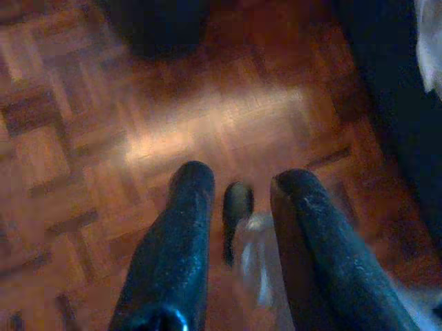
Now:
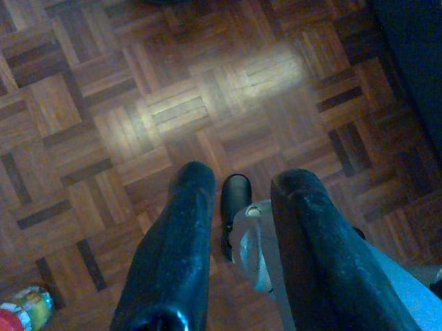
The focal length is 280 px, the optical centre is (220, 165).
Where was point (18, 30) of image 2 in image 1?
[15, 81]
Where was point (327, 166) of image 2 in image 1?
hidden
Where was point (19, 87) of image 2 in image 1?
[10, 137]
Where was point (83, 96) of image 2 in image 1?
[74, 147]
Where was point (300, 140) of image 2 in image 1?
hidden
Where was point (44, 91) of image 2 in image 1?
[35, 141]
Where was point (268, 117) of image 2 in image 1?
[258, 175]
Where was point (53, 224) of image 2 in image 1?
[32, 277]
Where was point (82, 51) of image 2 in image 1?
[76, 103]
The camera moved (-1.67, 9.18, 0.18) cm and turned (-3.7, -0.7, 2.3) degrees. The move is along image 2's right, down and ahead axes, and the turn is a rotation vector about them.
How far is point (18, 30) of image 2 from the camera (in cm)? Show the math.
In image 1: (15, 81)
Lens distortion: small
Without the rotation = (15, 81) rotated by (3.7, 0.7, -2.3) degrees = (12, 70)
Disparity in y = 70 - 30 = 40 px
Pixels from centre = 70 - 165 = -95 px
Depth = (focal length · move down - pixels from centre · move ahead) / disparity = (280 · 9.18 - (-95) · 0.18) / 40 = (2570.4 - (-17.1)) / 40 = 2587.5 / 40 = 64.7 cm
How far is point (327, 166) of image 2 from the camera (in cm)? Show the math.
In image 1: hidden, so can't triangulate
Depth by eye ≈ 68.3 cm
